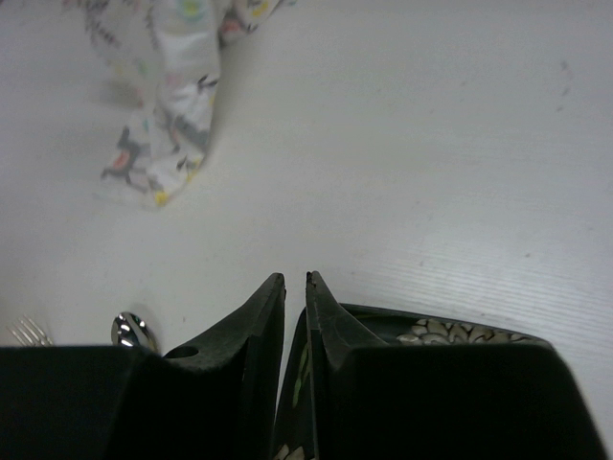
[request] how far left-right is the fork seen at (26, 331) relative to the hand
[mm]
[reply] Left 283 millimeters.
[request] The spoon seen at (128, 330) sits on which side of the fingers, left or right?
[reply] Left.
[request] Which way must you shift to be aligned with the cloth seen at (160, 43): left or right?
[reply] Left.
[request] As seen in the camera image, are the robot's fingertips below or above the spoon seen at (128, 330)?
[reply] Above.
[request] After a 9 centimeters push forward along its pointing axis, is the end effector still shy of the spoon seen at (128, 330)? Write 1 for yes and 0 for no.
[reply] 0
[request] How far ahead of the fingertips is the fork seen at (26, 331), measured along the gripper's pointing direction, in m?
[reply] Roughly 0.089 meters.
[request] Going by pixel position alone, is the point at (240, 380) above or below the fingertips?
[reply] Below.
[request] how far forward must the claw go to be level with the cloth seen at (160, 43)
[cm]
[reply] Roughly 27.1 centimeters.
